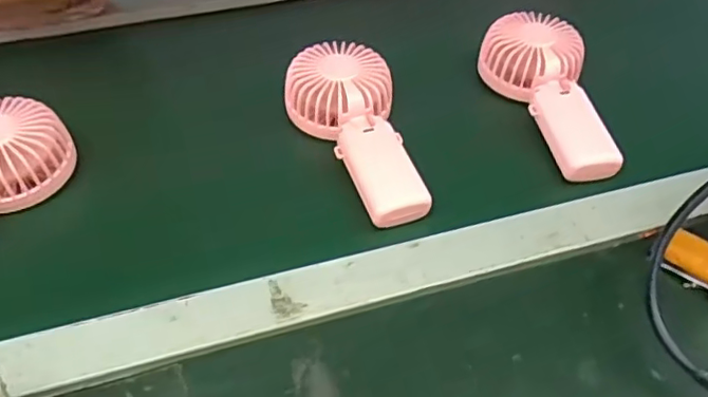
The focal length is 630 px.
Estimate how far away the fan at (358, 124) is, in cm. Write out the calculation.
Edge pixels: (322, 42), (383, 228)
Physical size ≈ 15.2 cm
Size in the image = √((383 − 322)² + (228 − 42)²) = 196 px
Depth = focal length × physical size ÷ size in the image = 630 × 15.2 ÷ 196 = 48.9 cm
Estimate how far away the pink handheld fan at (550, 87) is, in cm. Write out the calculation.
Edge pixels: (496, 19), (621, 167)
Physical size ≈ 16.2 cm
Size in the image = √((621 − 496)² + (167 − 19)²) = 194 px
Depth = focal length × physical size ÷ size in the image = 630 × 16.2 ÷ 194 = 52.6 cm
